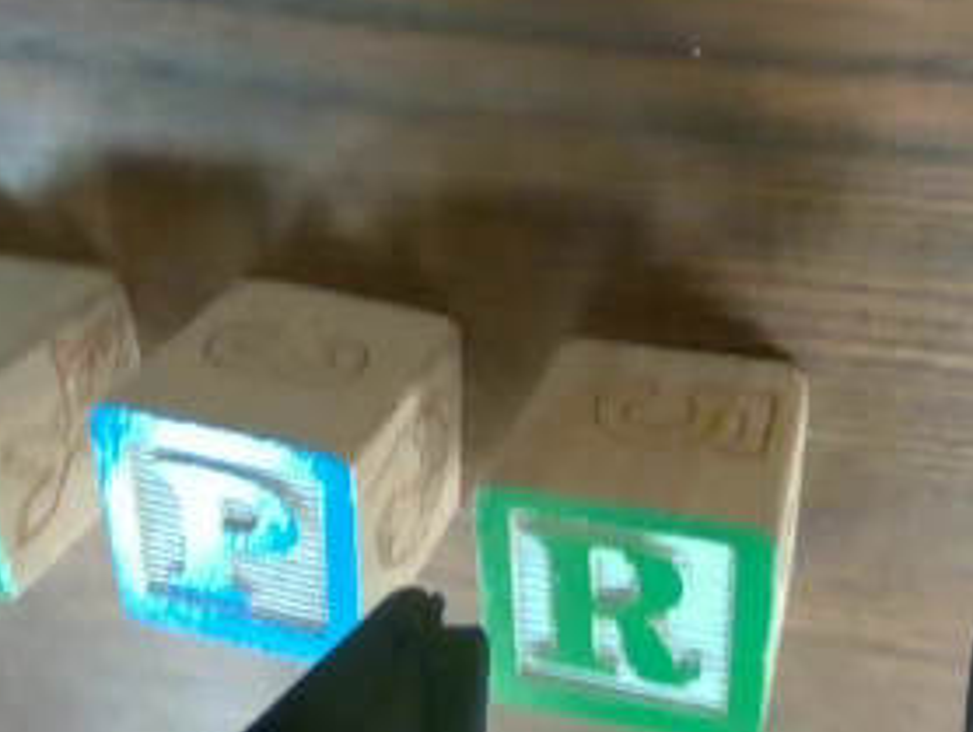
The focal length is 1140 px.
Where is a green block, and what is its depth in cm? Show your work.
Location: (628, 590)
Opposite edges: (483, 594), (773, 642)
Span in the image = √((773 − 483)² + (642 − 594)²) = 294 px
True span ≈ 3.0 cm
Distance from the camera = focal length × true span ÷ span in the image = 1140 × 3.0 ÷ 294 = 11.6 cm
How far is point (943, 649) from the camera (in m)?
0.146
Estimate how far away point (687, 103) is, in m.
0.122
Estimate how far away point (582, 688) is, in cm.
11.8
